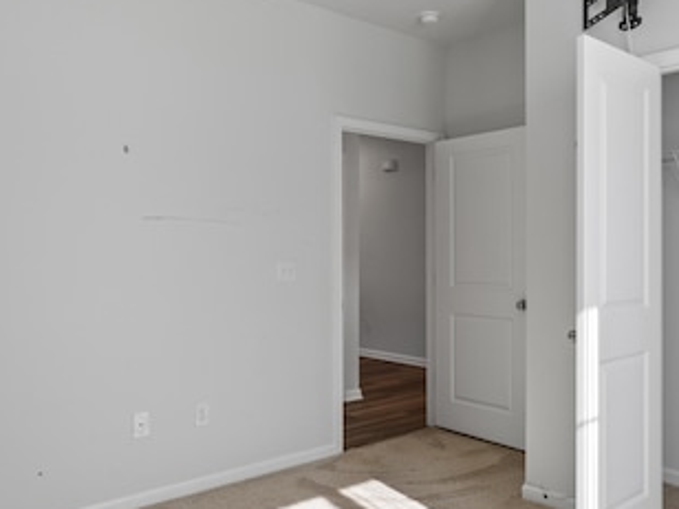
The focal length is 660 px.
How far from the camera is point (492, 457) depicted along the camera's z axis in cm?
398

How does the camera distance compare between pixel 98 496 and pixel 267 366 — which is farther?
pixel 267 366

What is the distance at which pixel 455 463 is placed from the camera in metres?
3.88

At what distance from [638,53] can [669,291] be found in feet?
4.44

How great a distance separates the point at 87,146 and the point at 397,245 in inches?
184

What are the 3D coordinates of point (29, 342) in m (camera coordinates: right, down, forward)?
(-1.35, 0.39, 3.13)

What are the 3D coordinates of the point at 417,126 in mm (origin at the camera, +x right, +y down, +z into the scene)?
(561, -887, 4580)

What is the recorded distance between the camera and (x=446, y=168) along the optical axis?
14.9ft

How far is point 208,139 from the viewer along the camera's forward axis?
366 cm

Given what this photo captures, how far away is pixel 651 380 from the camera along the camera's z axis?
2.68 m

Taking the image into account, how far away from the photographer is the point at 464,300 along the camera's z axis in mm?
4454

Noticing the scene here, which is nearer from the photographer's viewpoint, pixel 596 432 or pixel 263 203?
pixel 596 432

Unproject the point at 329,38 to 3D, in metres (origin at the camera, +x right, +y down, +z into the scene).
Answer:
(-0.04, -1.33, 4.15)

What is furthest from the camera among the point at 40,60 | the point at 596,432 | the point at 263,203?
the point at 263,203

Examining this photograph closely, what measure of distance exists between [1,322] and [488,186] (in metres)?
2.80

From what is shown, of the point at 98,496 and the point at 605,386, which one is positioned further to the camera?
the point at 98,496

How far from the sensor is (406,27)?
4361mm

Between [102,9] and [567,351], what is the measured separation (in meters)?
2.79

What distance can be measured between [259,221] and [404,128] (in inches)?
50.9

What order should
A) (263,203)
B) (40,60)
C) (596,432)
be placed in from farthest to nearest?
(263,203) > (40,60) > (596,432)

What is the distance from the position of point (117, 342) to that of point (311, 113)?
172cm

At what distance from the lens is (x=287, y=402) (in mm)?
3953

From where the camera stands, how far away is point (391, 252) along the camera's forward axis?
7.66 metres
